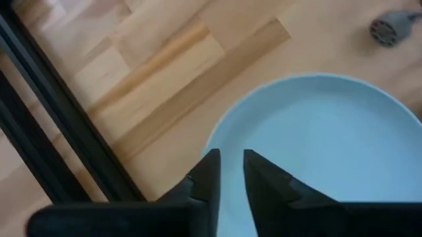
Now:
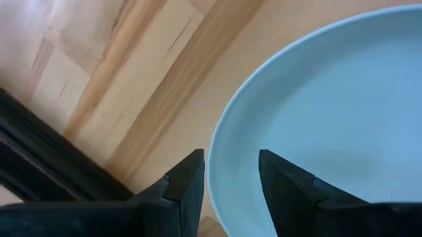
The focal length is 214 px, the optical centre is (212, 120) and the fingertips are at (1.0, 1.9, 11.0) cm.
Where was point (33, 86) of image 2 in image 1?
[78, 69]
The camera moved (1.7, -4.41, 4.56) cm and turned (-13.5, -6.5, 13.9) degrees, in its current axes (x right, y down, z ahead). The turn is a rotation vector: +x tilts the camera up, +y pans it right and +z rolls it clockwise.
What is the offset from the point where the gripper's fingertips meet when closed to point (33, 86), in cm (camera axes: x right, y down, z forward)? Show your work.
In image 1: (78, 69)
Lens distortion: small
Corrected for the turn = (78, 69) rotated by (13.5, 6.5, -13.9) degrees = (88, 50)
Disparity in x = 88 - 33 = 55 px
Pixels from centre = 88 - 212 = -124 px
Depth = (focal length * move right - pixels from centre * move ahead) / disparity = (214 * 1.7 - (-124) * 4.56) / 55 = (363.8 - (-565.44)) / 55 = 929.24 / 55 = 16.9 cm
Right of the camera ≈ -14.4 cm
Down from the camera ≈ -2.7 cm
Offset = (right, down, depth) - fingertips = (-14.4, -2.7, 16.9) - (1.0, 1.9, 11.0) = (-15.4, -4.6, 5.9) cm
Would closing now pinch that exact spot? no
